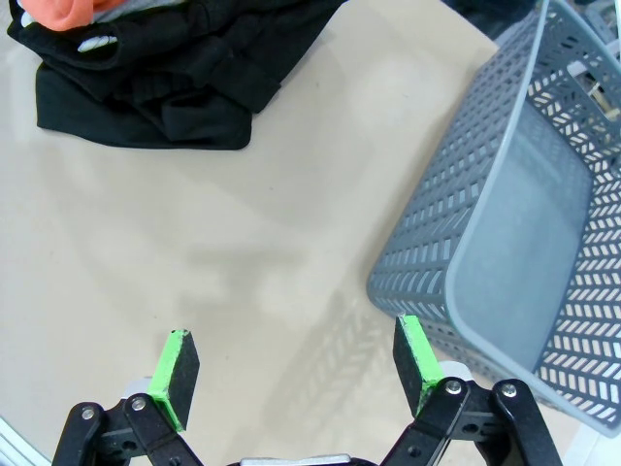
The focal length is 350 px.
Q: With the point at <517, 415> as zero, what's the depth of the point at <592, 263>?
A: 20.4 centimeters
Q: Can you tell how much farther the camera is from the point at <582, 267> than from the point at <238, 303>?
A: 5.1 centimeters
Q: From the camera, how far is the point at <53, 347>?
A: 20.8 centimeters
